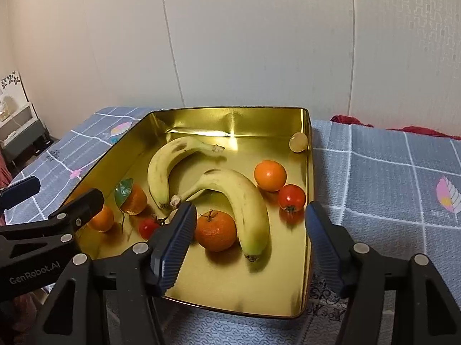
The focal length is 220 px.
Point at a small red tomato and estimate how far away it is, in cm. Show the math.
Pixel: (291, 196)
Endpoints: (292, 184), (292, 212)
Size in pixels = 212 - 184 = 28 px
True size ≈ 2.9 cm
Distance from the camera = focal length · true size / size in pixels = 220 · 2.9 / 28 = 22.8 cm
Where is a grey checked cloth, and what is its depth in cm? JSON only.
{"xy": [377, 180], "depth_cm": 24.3}
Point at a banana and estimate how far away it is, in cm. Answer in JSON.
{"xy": [180, 148], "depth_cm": 29.8}
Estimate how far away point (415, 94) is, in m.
0.30
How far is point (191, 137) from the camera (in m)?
0.31
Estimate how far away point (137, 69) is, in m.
0.53
